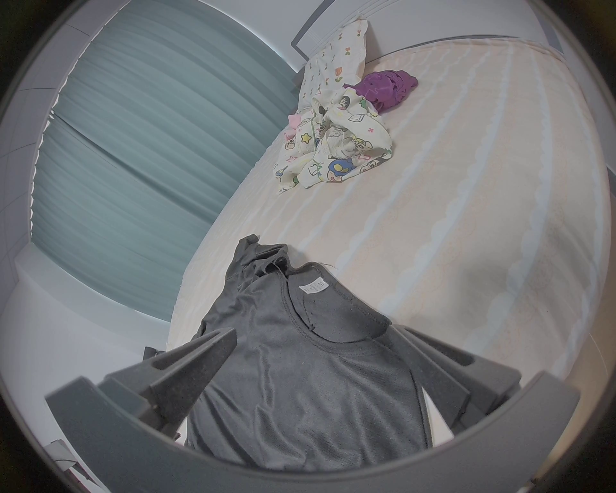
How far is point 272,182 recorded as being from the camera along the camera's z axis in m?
0.536

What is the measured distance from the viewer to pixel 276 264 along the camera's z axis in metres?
0.221

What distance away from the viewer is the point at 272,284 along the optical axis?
26.0 centimetres

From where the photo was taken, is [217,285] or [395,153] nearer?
[395,153]

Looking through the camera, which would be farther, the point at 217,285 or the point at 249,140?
the point at 249,140

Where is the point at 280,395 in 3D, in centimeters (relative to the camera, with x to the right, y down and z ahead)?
(-3.2, 17.4, 15.4)

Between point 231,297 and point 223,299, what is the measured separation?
0.135ft

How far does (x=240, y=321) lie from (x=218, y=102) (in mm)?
1645

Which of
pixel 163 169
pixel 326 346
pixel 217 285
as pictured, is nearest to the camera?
pixel 326 346

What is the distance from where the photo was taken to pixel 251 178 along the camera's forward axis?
2.963 ft

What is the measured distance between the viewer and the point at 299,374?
0.156 m

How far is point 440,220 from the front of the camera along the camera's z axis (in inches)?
5.22

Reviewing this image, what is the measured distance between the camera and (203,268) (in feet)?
2.375

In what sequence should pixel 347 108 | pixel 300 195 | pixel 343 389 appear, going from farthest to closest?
pixel 300 195 > pixel 347 108 > pixel 343 389

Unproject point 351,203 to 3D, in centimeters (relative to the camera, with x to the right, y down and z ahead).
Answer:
(6.3, -6.3, 23.2)

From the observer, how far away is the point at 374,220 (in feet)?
0.622

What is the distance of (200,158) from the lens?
1187mm

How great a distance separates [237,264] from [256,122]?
1.450m

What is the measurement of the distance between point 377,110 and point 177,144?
1.572 meters

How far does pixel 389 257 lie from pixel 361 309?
59 millimetres

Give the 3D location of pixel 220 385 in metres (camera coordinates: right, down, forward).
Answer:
(-0.162, 0.259, 0.232)

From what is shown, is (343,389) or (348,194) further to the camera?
(348,194)

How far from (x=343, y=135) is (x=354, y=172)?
7.0 centimetres
